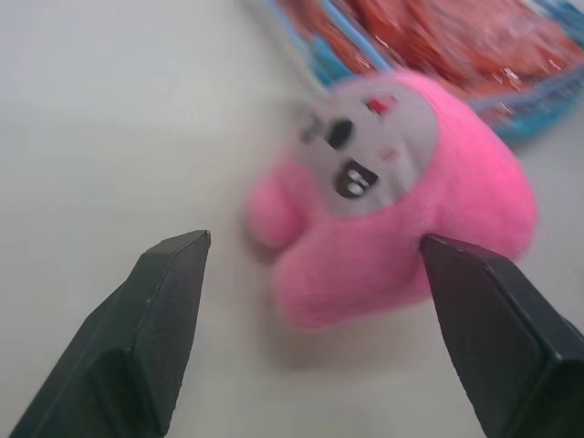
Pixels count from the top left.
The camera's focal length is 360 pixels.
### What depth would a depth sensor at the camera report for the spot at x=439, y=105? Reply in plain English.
It's about 104 mm away.

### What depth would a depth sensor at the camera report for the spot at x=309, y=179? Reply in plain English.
It's about 123 mm away.

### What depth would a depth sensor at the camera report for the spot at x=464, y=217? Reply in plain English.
It's about 94 mm away.

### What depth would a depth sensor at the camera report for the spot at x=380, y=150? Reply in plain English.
It's about 105 mm away.

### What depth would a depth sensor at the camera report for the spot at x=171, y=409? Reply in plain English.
It's about 70 mm away.

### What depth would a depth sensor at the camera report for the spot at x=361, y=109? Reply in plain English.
It's about 114 mm away.

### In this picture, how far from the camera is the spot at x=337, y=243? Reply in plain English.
The depth is 107 mm.

